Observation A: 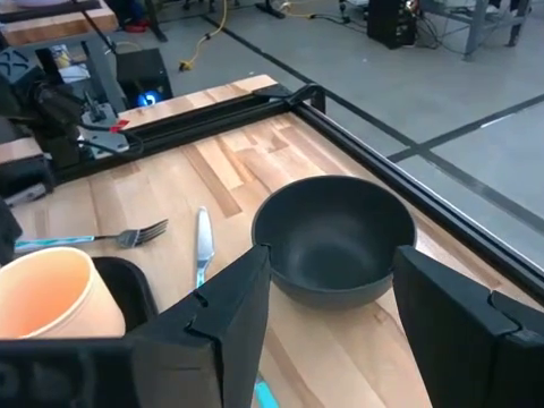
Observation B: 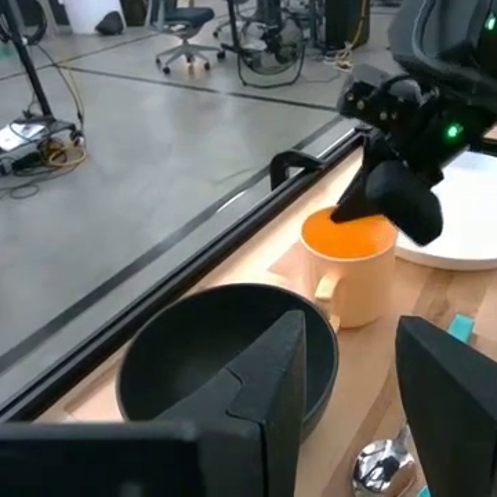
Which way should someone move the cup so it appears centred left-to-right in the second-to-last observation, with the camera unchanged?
right
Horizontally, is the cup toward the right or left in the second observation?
right
